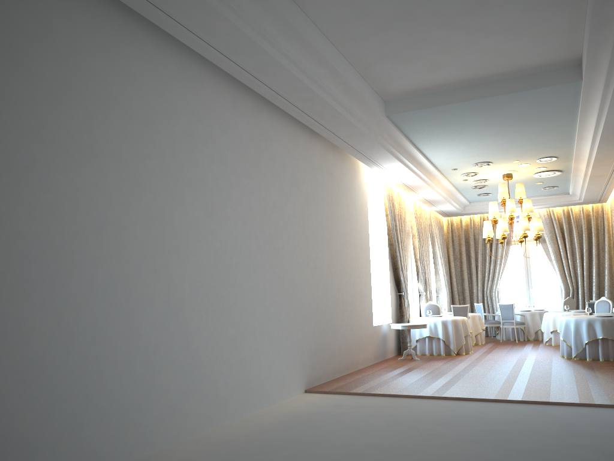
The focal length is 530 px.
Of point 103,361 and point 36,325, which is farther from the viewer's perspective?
point 103,361

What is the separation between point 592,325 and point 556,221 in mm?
7126

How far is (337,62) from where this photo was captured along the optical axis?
689 cm

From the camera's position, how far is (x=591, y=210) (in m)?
16.6

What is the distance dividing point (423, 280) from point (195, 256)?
10.4m

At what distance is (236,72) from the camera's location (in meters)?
6.37

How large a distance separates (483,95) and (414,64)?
142 centimetres

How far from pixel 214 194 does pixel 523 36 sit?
4.35 m

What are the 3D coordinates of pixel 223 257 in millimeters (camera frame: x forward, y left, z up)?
(6332, 996, -318)

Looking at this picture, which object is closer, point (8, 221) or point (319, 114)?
point (8, 221)

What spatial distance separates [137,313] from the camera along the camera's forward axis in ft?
16.3

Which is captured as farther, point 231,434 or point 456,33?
point 456,33

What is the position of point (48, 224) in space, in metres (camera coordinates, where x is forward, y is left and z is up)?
(4.17, 2.03, 0.05)

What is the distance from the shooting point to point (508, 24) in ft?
21.0

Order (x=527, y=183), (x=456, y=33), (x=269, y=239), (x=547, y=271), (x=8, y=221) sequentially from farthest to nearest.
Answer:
(x=547, y=271) > (x=527, y=183) > (x=269, y=239) > (x=456, y=33) > (x=8, y=221)

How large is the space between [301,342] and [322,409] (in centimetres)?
147

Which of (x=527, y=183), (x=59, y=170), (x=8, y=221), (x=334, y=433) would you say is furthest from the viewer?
(x=527, y=183)

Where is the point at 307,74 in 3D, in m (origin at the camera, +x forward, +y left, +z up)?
(6.60, -0.01, 1.94)

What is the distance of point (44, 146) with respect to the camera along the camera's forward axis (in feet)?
13.8

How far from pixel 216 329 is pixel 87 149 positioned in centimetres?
252

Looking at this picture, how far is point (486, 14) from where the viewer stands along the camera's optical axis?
6177 millimetres

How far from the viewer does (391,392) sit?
298 inches

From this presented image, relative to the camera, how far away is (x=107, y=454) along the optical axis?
450cm
